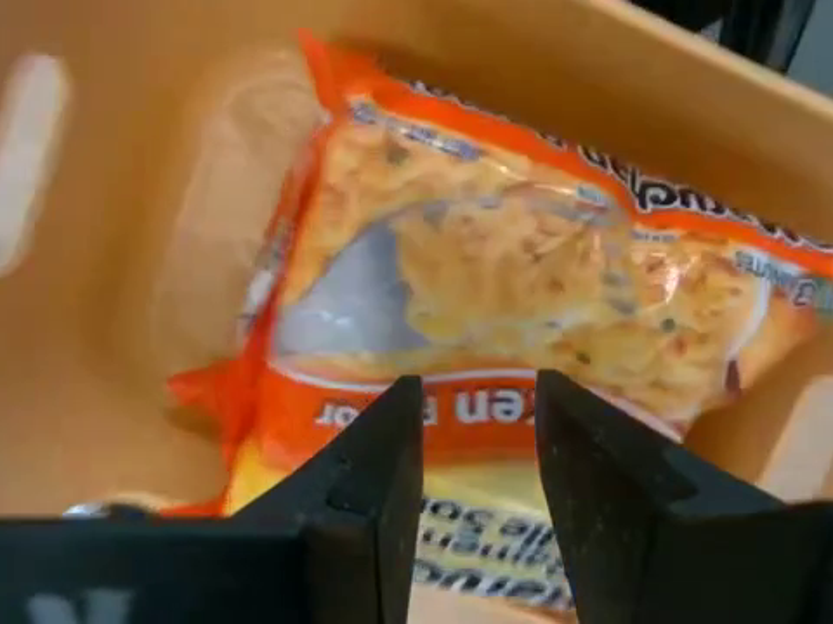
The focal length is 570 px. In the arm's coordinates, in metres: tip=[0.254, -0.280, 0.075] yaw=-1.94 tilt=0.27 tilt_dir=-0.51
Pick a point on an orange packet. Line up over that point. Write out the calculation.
Orange packet: at (563, 330)
Spot straight below the gripper: (469, 389)
Offset right in the image ≈ 0.021 m
Offset up in the image ≈ 0.013 m
Image right, in the arm's axes = (cos(yaw), sin(yaw)) = (cos(-1.94), sin(-1.94)) = (-0.361, -0.933)
Image up, in the arm's axes = (-sin(yaw), cos(yaw)) = (0.933, -0.361)
Move = offset right × image right + offset up × image up = 0.021 × (-0.361, -0.933) + 0.013 × (0.933, -0.361) = (0.005, -0.024) m
New position = tip + move = (0.254, -0.280) + (0.005, -0.024) = (0.259, -0.304) m
Length of the move = √(0.005² + (-0.024)²) = 0.025 m
Lined up to begin with (within 0.02 m)? 0.025 ≥ 0.02, so no
